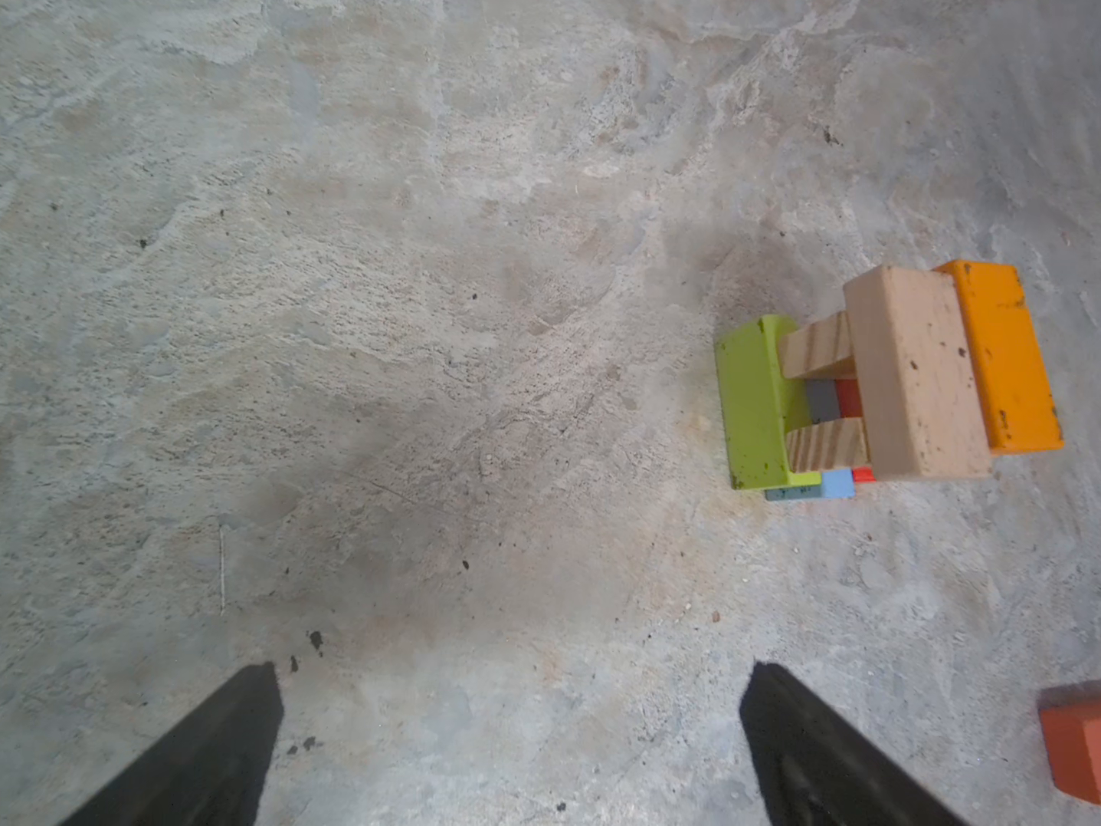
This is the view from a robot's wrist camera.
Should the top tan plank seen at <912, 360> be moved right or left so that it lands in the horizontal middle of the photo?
left

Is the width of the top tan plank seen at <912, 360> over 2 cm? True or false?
true

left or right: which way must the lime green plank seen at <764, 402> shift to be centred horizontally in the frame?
left

